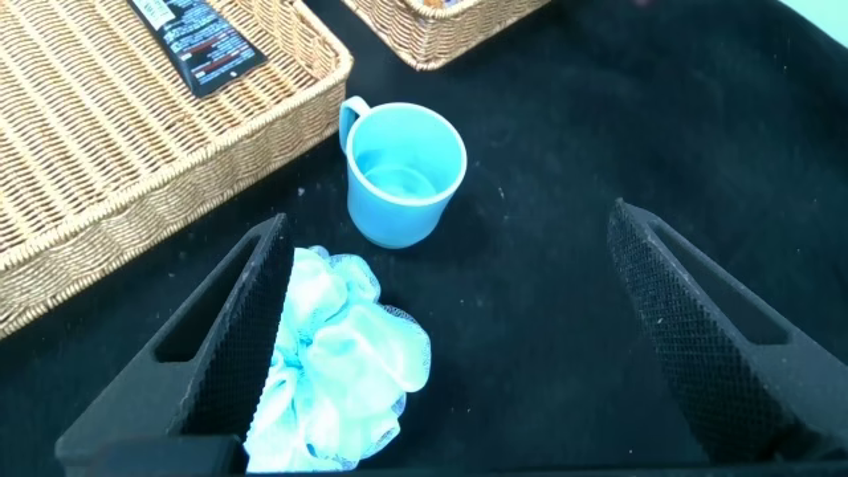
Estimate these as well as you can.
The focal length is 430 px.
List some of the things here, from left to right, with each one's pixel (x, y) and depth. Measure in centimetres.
1. wicker basket: [106, 154], 33.0 cm
2. black package: [207, 52], 36.4 cm
3. light blue mug: [406, 162], 34.1 cm
4. wicker basket: [424, 37], 40.0 cm

